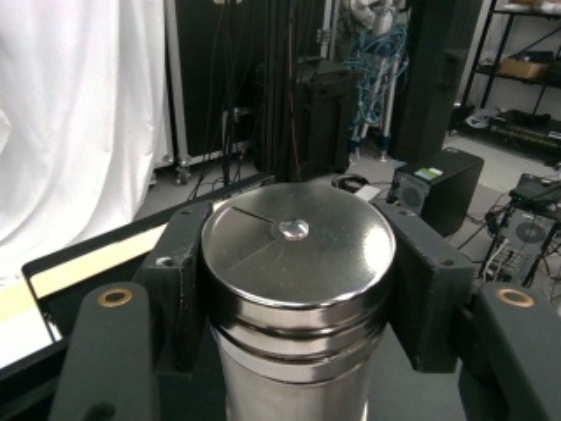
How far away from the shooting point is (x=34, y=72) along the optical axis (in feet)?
4.438

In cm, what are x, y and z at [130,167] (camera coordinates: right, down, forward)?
(-69.8, -19.9, 172.2)

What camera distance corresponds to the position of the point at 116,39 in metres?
1.453

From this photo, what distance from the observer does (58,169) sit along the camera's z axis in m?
1.525

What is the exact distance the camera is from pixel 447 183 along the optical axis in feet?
4.968

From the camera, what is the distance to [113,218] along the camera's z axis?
170.6cm

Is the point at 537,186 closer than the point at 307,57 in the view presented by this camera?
Yes

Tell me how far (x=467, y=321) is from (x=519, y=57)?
298.1 centimetres

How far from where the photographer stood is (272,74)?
1.220 m

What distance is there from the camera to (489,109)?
2.829 m

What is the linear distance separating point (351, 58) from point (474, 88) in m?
1.406

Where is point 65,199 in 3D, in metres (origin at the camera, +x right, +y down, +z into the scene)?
(-0.924, -0.049, 1.569)

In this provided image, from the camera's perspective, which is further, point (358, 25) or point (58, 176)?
point (358, 25)

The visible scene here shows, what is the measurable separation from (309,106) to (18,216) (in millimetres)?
1366

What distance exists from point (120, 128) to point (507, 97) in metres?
2.647

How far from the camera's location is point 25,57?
1.315 metres

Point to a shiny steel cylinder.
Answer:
(298,281)

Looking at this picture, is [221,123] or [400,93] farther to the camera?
[400,93]
